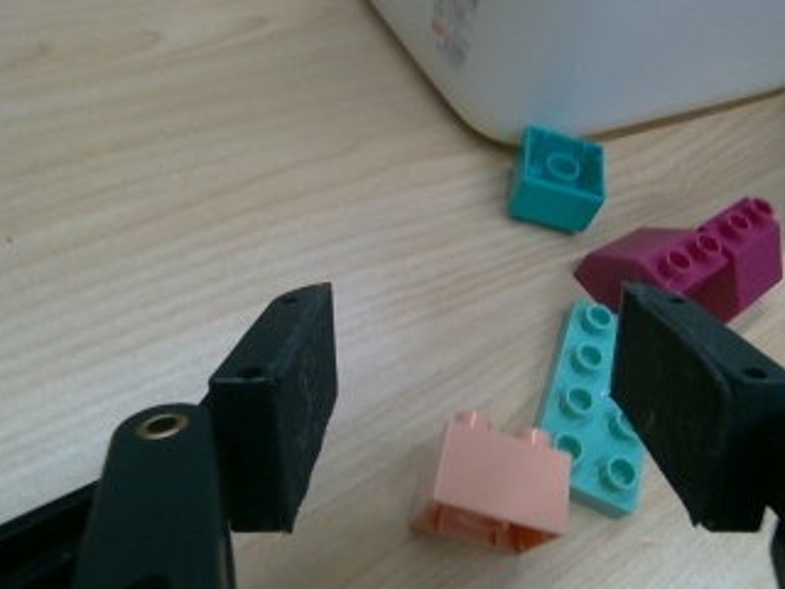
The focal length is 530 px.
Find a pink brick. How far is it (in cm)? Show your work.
Location: (494, 501)
Edges: (435, 467), (568, 502)
Apparent size = √((568 − 435)² + (502 − 467)²) = 138 px
Physical size ≈ 3.1 cm
Depth = focal length × physical size ÷ apparent size = 530 × 3.1 ÷ 138 = 11.9 cm
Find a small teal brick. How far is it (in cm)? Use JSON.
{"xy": [560, 165], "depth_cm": 20.7}
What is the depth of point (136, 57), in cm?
22.1
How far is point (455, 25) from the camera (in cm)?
20.0
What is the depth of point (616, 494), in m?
0.148
